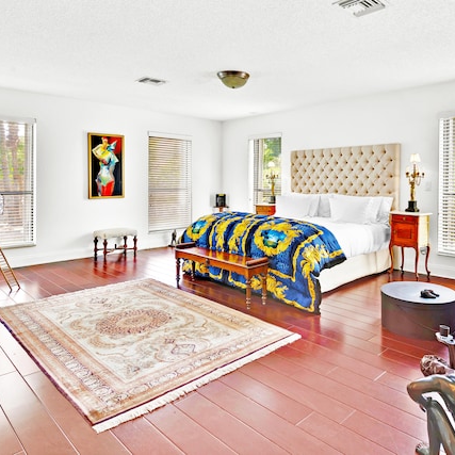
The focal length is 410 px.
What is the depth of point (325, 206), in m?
6.203
